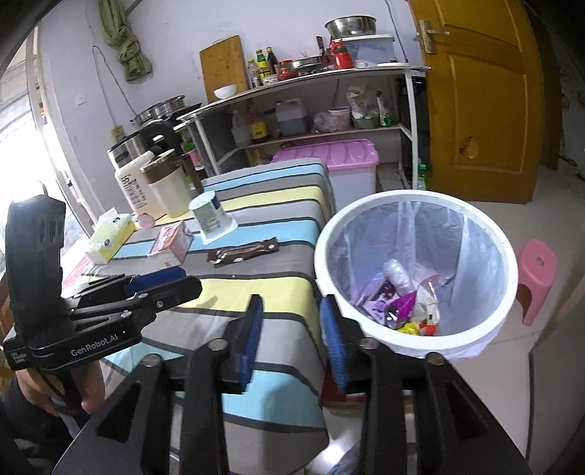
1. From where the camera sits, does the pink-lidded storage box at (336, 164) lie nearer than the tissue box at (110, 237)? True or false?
false
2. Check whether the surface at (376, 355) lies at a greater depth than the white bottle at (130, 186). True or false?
false
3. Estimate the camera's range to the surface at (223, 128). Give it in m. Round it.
1.19m
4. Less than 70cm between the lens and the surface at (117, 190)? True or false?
false
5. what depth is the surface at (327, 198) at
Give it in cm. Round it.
43cm
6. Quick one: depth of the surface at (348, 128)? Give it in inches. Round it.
43in
